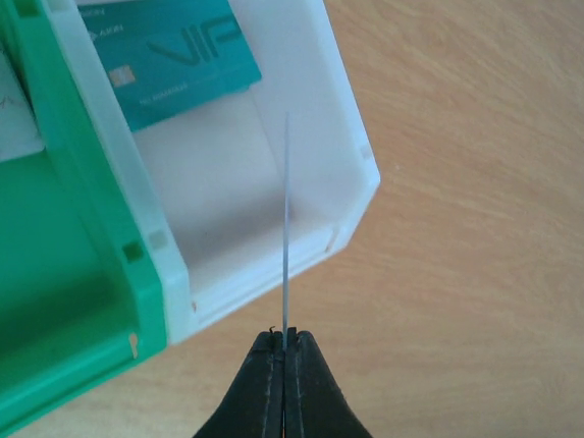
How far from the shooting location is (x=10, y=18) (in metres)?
0.128

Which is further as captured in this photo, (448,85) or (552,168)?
(552,168)

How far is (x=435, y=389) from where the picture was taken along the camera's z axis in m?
0.341

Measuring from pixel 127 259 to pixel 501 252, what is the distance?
1.199 feet

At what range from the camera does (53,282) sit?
19.5cm

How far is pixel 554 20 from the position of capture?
45.7cm

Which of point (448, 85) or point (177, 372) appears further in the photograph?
point (448, 85)

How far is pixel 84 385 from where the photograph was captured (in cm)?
17.5

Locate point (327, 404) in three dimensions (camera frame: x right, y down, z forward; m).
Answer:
(0.006, 0.029, 0.062)

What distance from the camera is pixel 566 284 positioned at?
17.91 inches

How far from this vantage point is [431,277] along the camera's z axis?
1.120 ft

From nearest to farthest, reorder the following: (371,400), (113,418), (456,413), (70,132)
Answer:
(70,132) → (113,418) → (371,400) → (456,413)

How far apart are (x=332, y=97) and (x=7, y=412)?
0.644 feet

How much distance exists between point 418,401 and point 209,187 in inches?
9.67

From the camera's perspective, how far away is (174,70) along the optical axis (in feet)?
0.681

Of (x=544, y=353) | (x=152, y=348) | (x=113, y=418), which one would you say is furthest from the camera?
(x=544, y=353)

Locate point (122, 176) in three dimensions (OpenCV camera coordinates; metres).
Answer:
(-0.061, -0.015, 0.142)

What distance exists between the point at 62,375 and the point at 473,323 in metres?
0.334

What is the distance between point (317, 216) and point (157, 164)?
98 millimetres

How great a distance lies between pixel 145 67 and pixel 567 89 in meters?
0.484

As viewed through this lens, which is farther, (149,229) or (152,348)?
(152,348)

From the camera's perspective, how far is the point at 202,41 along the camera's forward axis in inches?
8.49

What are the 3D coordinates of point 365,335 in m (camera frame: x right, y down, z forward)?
(0.055, 0.088, 0.302)
